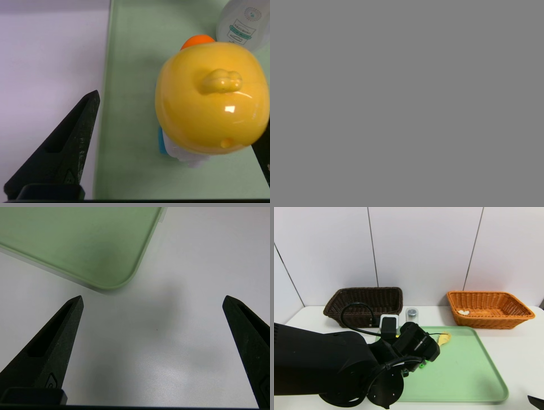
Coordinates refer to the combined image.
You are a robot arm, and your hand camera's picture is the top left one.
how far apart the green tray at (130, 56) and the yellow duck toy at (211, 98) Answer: approximately 147mm
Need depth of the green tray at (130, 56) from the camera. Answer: approximately 195mm
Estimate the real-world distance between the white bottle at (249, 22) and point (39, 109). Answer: approximately 212mm
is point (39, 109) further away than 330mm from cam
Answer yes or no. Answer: no
